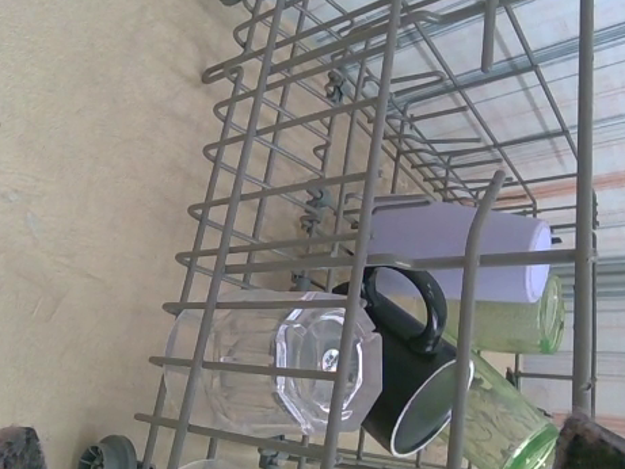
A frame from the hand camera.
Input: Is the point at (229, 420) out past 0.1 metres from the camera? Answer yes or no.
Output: Yes.
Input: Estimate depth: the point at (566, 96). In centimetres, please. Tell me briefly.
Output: Relative to the camera, the point at (566, 96) sits at a depth of 57 centimetres.
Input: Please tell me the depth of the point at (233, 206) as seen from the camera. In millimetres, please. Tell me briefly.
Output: The distance between the lens and the point at (233, 206) is 273 millimetres.
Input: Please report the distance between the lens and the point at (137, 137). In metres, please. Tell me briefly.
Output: From the viewpoint of this photo, the point at (137, 137) is 0.32 metres away.
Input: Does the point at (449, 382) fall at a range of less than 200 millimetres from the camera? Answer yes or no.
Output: No.
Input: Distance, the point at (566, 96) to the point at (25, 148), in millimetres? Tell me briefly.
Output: The point at (566, 96) and the point at (25, 148) sit about 522 millimetres from each other.
